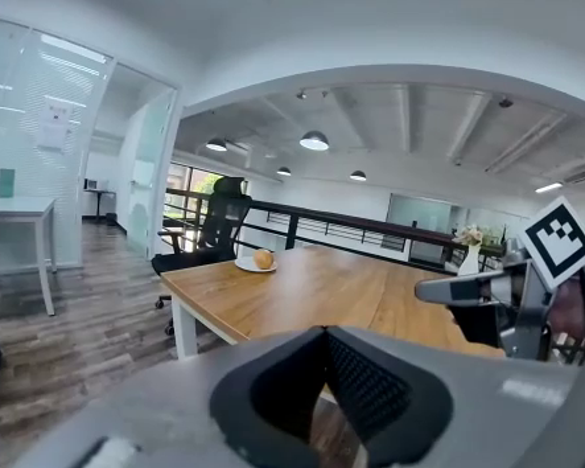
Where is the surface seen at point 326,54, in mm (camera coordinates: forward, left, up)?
(1277, -246, 1480)

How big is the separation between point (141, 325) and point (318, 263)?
4.465ft

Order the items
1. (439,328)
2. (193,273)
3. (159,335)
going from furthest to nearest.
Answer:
(159,335)
(193,273)
(439,328)

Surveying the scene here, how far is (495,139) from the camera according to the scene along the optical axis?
2970 mm

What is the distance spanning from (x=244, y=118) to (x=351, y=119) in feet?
9.850

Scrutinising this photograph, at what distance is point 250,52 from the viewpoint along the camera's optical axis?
1.771m

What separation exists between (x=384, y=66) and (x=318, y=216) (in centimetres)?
121.1

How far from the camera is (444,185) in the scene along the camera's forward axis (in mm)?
4991

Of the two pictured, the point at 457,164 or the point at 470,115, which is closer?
the point at 470,115

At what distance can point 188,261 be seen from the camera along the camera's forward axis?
147.9 cm

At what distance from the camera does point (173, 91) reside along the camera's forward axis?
7.294ft

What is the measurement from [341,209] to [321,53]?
5309 mm

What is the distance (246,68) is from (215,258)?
6.602 ft

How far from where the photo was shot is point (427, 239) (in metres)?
1.018

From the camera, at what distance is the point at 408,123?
385.1 cm

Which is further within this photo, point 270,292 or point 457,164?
point 457,164

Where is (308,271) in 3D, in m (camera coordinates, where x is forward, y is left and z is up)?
(0.759, -0.060, -0.145)

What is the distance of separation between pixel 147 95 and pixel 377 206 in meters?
6.133

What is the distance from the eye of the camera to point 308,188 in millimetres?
6905

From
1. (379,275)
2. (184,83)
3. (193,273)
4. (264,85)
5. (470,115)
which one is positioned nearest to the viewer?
(193,273)

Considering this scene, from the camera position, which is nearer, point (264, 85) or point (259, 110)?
point (264, 85)

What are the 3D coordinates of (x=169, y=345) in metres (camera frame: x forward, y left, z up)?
(1.122, 0.804, -0.721)

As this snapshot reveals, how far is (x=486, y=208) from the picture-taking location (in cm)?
437.4
